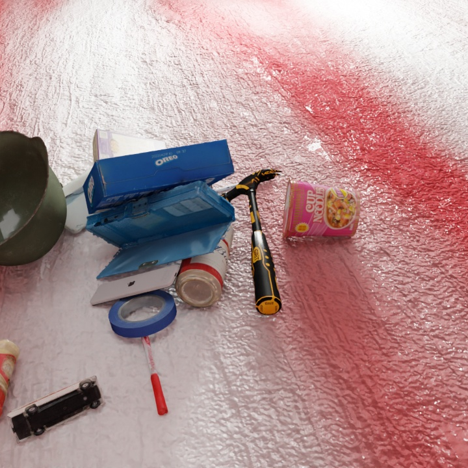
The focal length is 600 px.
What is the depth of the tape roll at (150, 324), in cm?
83.1
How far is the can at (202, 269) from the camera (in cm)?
89.2
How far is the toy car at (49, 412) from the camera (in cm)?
71.4
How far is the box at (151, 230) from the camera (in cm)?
88.3
